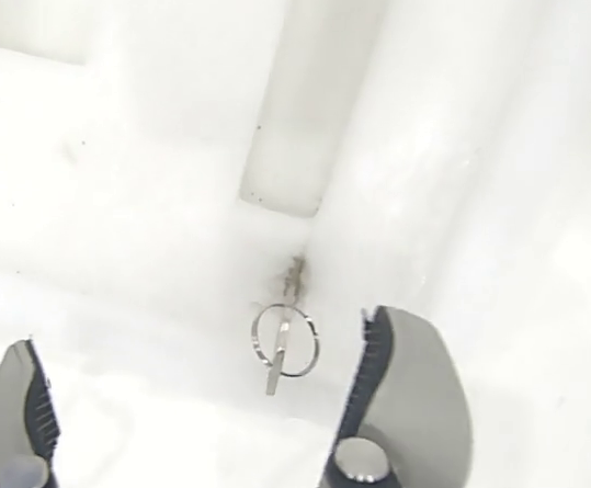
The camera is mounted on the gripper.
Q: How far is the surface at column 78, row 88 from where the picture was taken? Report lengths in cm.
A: 14.2
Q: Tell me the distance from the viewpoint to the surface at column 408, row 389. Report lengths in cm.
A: 9.2
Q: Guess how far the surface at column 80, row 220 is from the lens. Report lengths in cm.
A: 14.8
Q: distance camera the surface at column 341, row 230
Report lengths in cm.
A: 15.3
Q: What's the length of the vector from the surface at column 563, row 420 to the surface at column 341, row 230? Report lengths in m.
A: 0.113
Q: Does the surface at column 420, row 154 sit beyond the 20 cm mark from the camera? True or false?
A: false
